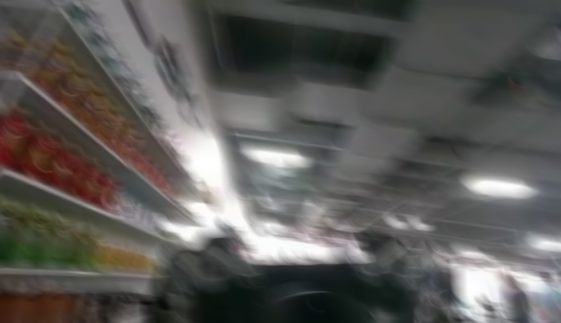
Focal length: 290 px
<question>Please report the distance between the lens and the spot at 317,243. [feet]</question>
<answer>About 10.7 ft.</answer>
